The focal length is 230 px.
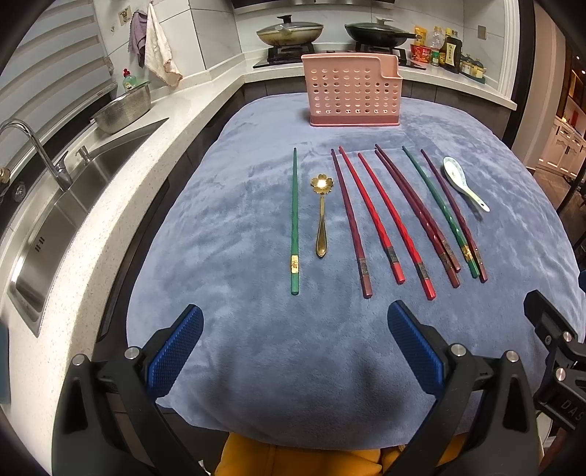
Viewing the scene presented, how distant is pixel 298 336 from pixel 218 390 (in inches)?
3.47

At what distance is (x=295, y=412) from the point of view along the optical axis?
0.14 meters

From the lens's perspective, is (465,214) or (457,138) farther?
(457,138)

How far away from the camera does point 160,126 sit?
17.27 inches

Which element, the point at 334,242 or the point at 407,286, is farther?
the point at 334,242

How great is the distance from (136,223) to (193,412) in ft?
0.86

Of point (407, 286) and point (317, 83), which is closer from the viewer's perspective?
point (407, 286)

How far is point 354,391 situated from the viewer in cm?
14.4

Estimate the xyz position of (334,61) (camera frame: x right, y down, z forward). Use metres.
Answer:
(0.071, -0.300, 0.293)

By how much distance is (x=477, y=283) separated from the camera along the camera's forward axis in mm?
177

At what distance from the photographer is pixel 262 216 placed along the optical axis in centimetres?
26.5

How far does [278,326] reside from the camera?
0.19 meters

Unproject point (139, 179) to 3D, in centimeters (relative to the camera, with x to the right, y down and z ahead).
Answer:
(-24.2, -9.2, 28.7)

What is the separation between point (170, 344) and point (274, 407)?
0.397 ft

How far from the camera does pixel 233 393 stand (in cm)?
15.2

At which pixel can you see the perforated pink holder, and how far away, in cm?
(353, 93), 33.9 cm

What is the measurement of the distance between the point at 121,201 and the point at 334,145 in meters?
0.35

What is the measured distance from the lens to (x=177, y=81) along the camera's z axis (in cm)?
66.9
